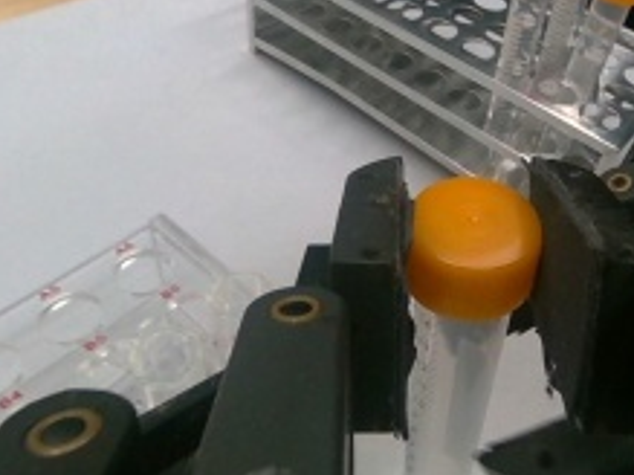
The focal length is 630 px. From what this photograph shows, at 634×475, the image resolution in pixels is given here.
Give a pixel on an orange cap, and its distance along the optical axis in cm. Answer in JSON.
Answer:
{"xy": [470, 247], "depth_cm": 9.1}

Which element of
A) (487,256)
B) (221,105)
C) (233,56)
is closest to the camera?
(487,256)

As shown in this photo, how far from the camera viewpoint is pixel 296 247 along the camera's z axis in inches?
11.98

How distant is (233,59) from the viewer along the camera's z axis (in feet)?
1.34

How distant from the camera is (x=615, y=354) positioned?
7.7 centimetres

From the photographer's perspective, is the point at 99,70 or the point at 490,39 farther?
the point at 99,70

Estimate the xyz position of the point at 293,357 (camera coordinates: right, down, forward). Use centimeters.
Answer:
(-0.2, 1.2, 6.6)

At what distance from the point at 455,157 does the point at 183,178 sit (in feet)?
0.47

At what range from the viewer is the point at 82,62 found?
399 millimetres

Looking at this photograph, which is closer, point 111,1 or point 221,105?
point 221,105

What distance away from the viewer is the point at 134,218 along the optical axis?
0.31 meters

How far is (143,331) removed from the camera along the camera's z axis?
19.1 cm

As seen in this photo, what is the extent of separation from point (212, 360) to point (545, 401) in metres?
0.14

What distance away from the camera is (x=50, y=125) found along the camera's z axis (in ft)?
1.17

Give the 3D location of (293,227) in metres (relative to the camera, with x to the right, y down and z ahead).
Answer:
(-0.010, -0.005, 0.314)

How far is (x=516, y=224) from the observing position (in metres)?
0.10

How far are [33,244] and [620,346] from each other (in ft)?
0.92

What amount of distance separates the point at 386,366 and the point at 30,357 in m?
0.14
